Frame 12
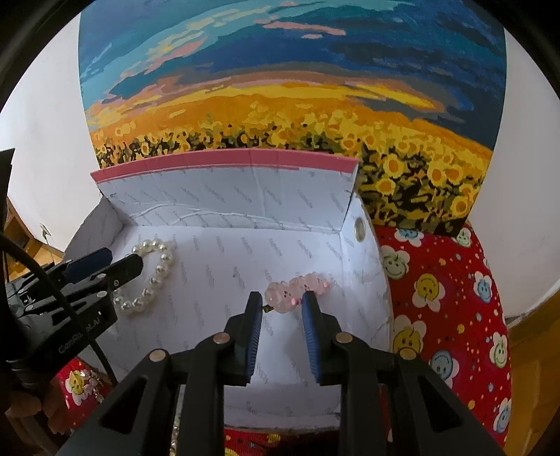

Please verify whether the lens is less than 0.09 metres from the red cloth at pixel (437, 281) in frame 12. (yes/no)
No.
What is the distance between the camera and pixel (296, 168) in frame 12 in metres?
0.146 metres.
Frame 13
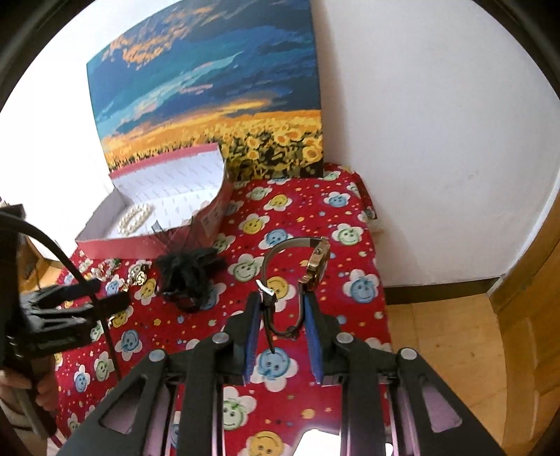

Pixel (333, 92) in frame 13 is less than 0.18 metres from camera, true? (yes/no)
No.
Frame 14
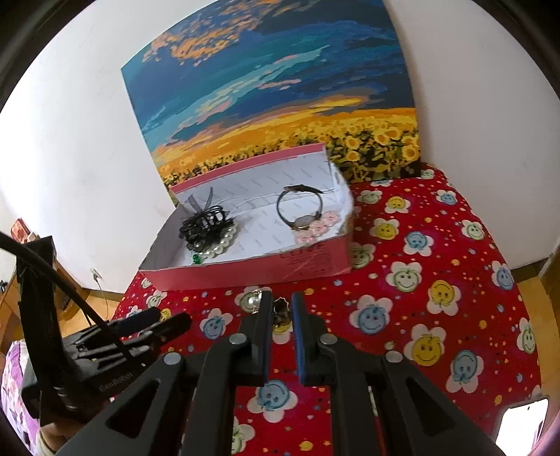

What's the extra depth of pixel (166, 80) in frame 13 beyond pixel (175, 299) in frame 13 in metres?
0.058 metres.
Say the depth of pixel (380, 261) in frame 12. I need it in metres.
0.122 metres.
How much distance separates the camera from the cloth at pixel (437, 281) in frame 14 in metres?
0.165 metres.
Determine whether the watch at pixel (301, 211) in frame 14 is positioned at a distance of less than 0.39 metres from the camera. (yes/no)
Yes.
